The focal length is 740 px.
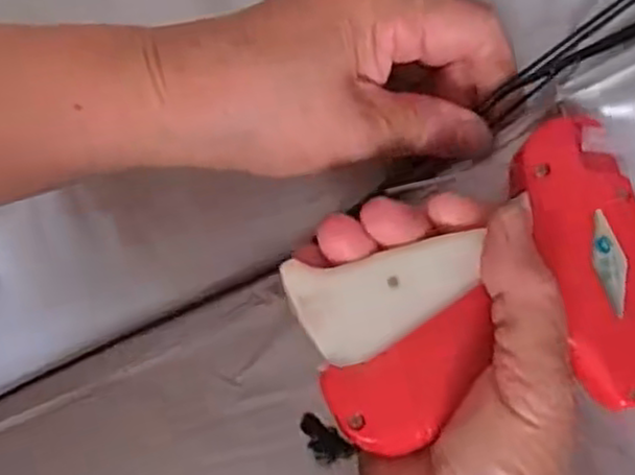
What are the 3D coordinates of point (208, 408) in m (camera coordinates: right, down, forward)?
(-0.045, 0.072, 0.315)

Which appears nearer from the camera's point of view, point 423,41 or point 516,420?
point 516,420

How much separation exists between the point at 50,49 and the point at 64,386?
0.151m

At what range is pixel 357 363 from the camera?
0.235 metres

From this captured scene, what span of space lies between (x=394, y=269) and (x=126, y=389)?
14.7 centimetres

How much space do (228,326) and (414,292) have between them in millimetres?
116

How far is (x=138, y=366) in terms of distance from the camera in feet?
1.086

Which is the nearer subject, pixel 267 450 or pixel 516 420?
pixel 516 420

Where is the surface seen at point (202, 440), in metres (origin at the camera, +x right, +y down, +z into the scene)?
(-0.047, 0.083, 0.308)

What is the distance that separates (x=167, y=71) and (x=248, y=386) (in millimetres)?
138

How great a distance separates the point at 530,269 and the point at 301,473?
13.0 centimetres

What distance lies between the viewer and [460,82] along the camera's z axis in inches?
11.06

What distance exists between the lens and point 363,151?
255 mm

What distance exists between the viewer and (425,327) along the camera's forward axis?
0.781 ft

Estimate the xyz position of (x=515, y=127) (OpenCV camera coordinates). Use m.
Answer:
(0.075, -0.042, 0.279)

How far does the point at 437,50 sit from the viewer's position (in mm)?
258

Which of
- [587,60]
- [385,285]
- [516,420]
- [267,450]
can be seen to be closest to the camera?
[516,420]

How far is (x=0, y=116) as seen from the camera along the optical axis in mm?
245

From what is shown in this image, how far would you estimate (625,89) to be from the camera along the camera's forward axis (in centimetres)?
26.0

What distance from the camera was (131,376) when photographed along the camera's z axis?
329 mm

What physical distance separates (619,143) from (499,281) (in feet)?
0.258

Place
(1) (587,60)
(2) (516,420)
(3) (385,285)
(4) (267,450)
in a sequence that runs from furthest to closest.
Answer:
(4) (267,450) > (1) (587,60) > (3) (385,285) > (2) (516,420)

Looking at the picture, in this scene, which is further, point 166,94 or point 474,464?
point 166,94
